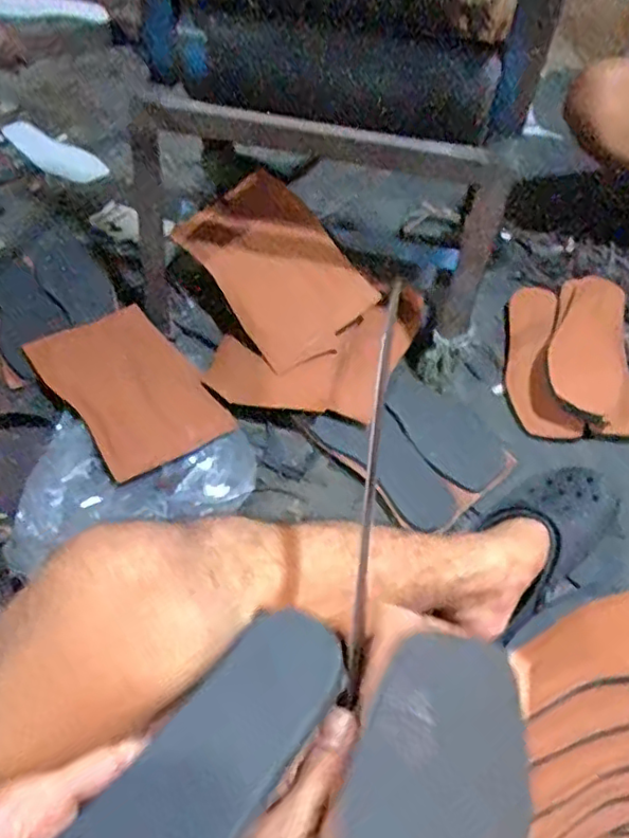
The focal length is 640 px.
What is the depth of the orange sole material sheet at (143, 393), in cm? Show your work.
Edge pixels: (23, 346), (236, 426)
Physical size ≈ 27.8 cm
Size in pixels = √((236 − 23)² + (426 − 346)²) = 228 px
Depth = focal length × physical size / size in pixels = 640 × 27.8 / 228 = 78.0 cm
